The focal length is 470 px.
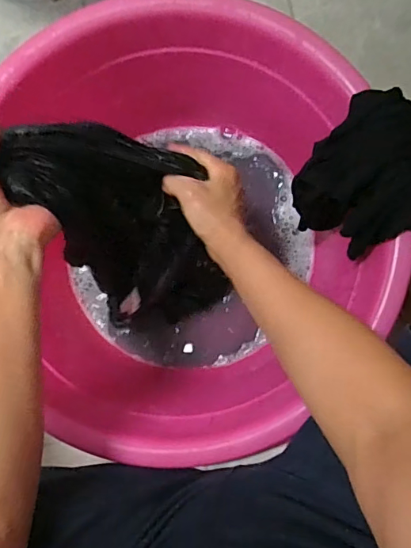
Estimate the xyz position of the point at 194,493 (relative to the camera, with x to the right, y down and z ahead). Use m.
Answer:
(-0.009, 0.177, 0.375)

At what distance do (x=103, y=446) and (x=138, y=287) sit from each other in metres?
0.187

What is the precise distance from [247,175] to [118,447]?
0.395 meters

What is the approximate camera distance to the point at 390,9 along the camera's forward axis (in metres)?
0.687

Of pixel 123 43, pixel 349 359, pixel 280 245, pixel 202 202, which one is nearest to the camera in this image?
pixel 349 359

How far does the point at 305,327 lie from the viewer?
36.4cm

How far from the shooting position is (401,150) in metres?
0.422

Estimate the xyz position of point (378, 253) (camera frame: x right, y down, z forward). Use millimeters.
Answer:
(177, -21, 470)

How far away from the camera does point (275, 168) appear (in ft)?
2.118

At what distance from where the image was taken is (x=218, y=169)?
456 millimetres

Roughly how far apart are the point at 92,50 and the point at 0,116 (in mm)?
120

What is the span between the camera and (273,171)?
0.645m

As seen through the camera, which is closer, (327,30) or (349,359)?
(349,359)

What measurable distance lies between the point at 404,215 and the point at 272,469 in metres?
0.264

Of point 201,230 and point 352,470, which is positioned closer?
point 352,470

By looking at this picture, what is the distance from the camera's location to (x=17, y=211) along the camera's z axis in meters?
0.390

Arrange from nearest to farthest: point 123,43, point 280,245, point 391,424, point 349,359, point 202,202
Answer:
point 391,424, point 349,359, point 202,202, point 123,43, point 280,245

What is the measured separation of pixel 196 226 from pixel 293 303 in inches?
4.71

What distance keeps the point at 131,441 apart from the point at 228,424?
97 millimetres

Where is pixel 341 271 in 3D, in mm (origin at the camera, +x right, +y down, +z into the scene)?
(186, -4, 631)

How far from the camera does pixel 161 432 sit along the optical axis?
1.516 ft

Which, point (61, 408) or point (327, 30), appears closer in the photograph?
point (61, 408)

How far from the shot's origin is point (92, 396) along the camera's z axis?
48.6cm
